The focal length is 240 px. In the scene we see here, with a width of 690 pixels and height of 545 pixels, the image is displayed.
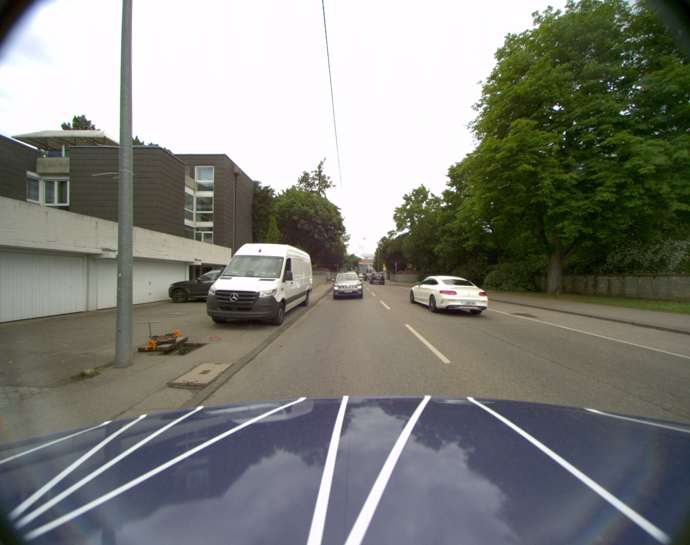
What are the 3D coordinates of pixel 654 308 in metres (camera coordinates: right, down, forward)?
(12.88, 1.40, 10.12)

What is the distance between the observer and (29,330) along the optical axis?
679 cm

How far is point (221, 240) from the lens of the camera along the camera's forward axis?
61.3 ft

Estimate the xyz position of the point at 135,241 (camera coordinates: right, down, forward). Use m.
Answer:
(-9.14, -1.45, 10.52)

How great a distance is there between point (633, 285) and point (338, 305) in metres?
15.4

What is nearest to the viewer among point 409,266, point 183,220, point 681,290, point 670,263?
point 681,290

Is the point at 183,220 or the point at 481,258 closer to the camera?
the point at 183,220

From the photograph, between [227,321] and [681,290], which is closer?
[227,321]

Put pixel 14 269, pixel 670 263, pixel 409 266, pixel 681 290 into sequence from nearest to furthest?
pixel 14 269
pixel 681 290
pixel 670 263
pixel 409 266

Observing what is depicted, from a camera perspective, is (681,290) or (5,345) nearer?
(5,345)

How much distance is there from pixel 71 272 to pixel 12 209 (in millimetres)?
2648

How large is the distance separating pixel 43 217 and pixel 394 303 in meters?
13.3

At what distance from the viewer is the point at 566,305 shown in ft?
40.2

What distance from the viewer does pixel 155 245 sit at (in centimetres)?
1155

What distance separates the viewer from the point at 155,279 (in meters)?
12.3

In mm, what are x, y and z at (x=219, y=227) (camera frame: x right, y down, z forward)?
(-9757, -3624, 18593)

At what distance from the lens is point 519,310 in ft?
37.7

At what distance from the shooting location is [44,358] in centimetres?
463

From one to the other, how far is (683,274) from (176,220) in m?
28.2

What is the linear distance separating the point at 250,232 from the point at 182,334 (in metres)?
18.6

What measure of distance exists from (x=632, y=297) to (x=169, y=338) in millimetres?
20511

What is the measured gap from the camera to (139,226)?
14.4m

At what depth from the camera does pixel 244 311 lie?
617 cm
